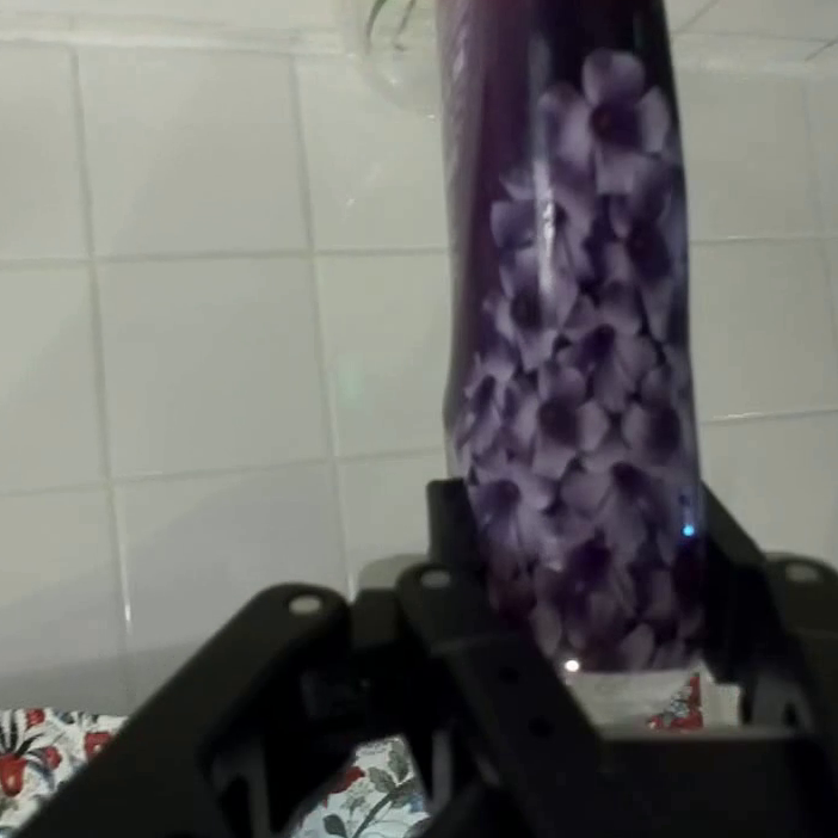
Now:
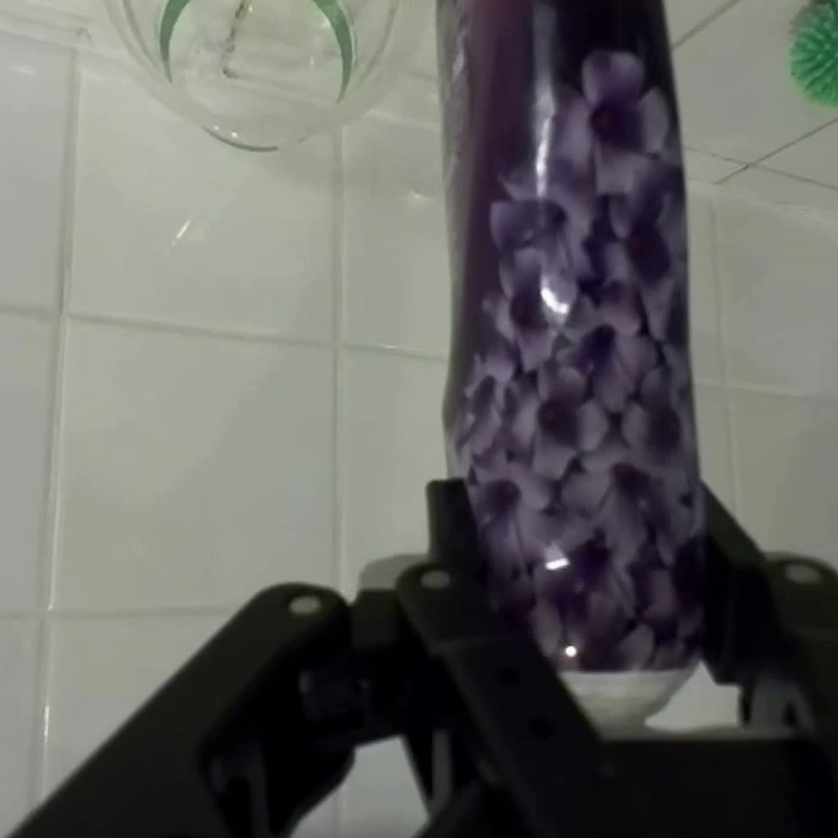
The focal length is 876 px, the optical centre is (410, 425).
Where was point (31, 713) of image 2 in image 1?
[334, 522]
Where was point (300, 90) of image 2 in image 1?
hidden
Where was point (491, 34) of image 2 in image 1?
moved
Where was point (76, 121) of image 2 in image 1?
[299, 106]
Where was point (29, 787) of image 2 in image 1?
[340, 569]
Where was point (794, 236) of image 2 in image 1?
out of view
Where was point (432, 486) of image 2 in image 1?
on the gripper
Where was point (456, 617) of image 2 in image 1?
on the gripper
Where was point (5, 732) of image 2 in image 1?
[320, 535]
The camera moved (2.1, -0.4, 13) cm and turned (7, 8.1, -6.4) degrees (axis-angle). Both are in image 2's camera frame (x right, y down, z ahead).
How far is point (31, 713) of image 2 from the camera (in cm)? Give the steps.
In image 1: (334, 522)
Lens distortion: small
Corrected for the turn = (334, 522) rotated by (-7, -8.1, 6.4) degrees = (187, 619)
Disparity in x = 187 - 31 = 156 px
Pixels from centre = 187 - 410 = -223 px
Depth = (focal length * move right - pixels from centre * move ahead) / disparity = (876 * 2.1 - (-223) * 13) / 156 = (1839.6 - (-2899)) / 156 = 4738.6 / 156 = 30.4 cm
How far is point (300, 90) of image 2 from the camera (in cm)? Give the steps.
In image 1: hidden, so can't triangulate
Depth ≈ 35.9 cm
